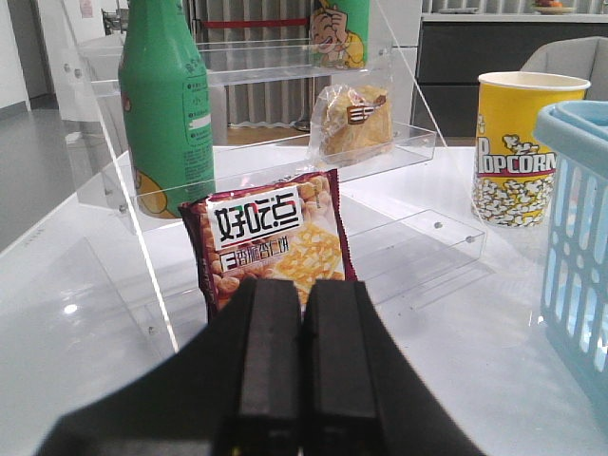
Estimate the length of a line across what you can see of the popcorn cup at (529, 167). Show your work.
Physical size ≈ 19.3 cm
Edges: (527, 225), (534, 72)
Size in pixels = sqrt((534 - 527)^2 + (225 - 72)^2) = 153 px
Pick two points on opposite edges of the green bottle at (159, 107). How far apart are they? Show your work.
Physical size ≈ 6.4 cm
Edges: (124, 112), (209, 101)
Size in pixels = sqrt((209 - 124)^2 + (112 - 101)^2) = 86 px
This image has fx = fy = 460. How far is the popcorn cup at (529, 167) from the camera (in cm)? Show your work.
Distance = focal length * physical size / size in pixels = 460 * 19.3 / 153 = 58.0 cm
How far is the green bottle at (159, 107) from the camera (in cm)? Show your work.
Distance = focal length * physical size / size in pixels = 460 * 6.4 / 86 = 34.2 cm
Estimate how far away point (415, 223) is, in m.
0.602
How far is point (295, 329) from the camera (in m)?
0.095
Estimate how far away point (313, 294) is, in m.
0.108
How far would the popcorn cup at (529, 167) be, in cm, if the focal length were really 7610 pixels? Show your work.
Distance = focal length * physical size / size in pixels = 7610 * 19.3 / 153 = 960.0 cm
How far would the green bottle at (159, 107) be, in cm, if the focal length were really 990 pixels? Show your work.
Distance = focal length * physical size / size in pixels = 990 * 6.4 / 86 = 73.7 cm
